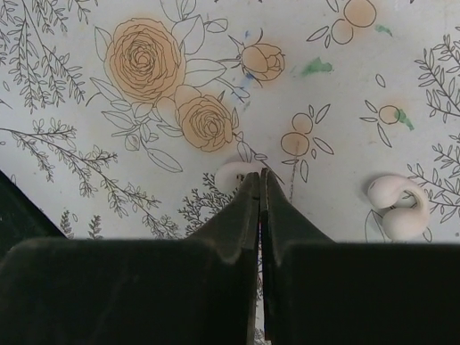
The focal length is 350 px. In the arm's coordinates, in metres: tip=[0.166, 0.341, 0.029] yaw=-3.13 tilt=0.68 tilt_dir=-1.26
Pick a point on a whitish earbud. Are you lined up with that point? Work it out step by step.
Whitish earbud: at (403, 223)
Where the gripper would land, going straight down: (268, 170)
Gap right in the picture: about 0.060 m
Gap up in the picture: about -0.016 m
Picture right, in the arm's axes = (cos(yaw), sin(yaw)) = (cos(-3.13), sin(-3.13)) = (-1.000, -0.012)
Picture up, in the arm's axes = (-sin(yaw), cos(yaw)) = (0.012, -1.000)
Move = gap right * picture right + gap up * picture up = 0.060 * (-1.000, -0.012) + (-0.016) * (0.012, -1.000) = (-0.060, 0.015) m
Goal = tip + move = (0.166, 0.341) + (-0.060, 0.015) = (0.106, 0.356) m
Distance to move = sqrt((-0.060)^2 + 0.015^2) = 0.062 m
Lined up (within 0.02 m)? 0.062 >= 0.02, so no
